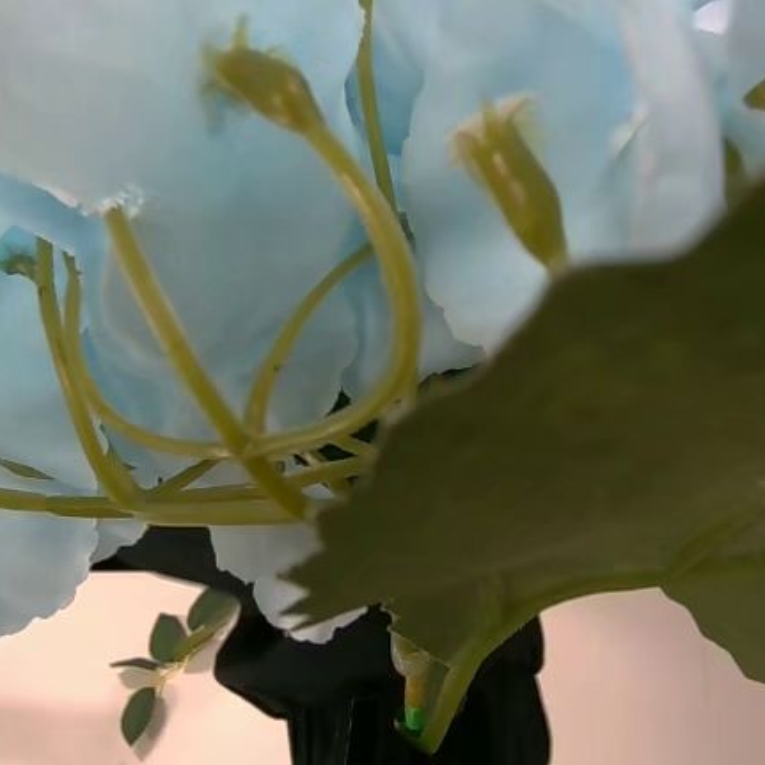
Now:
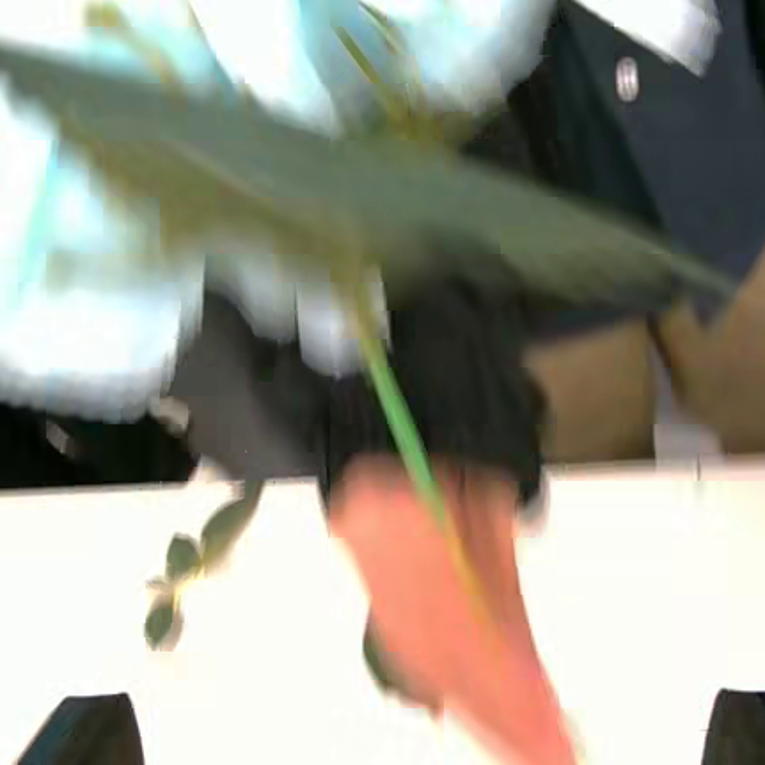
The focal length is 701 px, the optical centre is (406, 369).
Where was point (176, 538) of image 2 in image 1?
[162, 616]
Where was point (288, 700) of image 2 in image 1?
out of view
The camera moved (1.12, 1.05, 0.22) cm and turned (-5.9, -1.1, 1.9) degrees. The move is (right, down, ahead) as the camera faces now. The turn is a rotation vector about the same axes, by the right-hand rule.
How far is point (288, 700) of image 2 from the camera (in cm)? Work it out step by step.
Same point in image 1: out of view, so can't triangulate
Depth ≈ 48.2 cm
